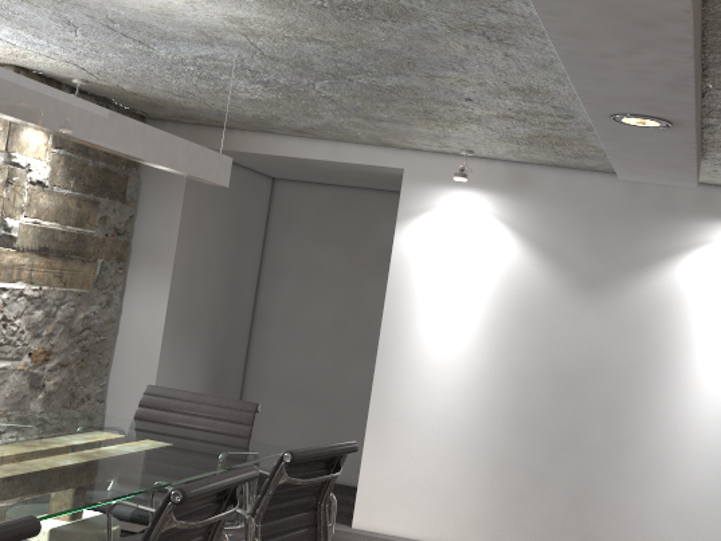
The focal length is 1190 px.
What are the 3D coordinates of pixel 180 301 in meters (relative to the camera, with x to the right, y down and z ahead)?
(-1.06, 0.18, 7.23)

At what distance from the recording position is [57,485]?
3131 mm

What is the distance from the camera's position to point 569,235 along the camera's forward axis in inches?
253

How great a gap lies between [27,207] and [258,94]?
136 centimetres

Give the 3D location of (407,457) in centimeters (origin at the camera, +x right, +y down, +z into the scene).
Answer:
(26, 104, 661)

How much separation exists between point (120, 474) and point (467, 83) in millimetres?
2001

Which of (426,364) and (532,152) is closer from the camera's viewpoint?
(532,152)

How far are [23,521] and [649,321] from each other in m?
4.68

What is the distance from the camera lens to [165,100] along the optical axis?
6282 mm

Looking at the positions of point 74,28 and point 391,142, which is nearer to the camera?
point 74,28

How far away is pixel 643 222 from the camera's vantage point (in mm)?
6325

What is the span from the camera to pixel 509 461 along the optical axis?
6.45 meters

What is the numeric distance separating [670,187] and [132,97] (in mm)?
2895

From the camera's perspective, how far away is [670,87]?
3.34m

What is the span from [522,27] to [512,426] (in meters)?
3.38

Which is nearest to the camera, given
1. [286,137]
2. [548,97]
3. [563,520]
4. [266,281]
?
[548,97]

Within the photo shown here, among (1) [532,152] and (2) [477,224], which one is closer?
(1) [532,152]

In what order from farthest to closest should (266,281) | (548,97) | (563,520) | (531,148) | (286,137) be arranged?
(266,281)
(286,137)
(563,520)
(531,148)
(548,97)

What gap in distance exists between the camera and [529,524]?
640cm

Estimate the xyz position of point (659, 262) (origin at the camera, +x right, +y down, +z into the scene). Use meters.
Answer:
(1.61, -0.04, 6.29)

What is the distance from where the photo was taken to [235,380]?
27.0 ft

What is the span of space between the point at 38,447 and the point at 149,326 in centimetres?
343

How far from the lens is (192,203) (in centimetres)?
721
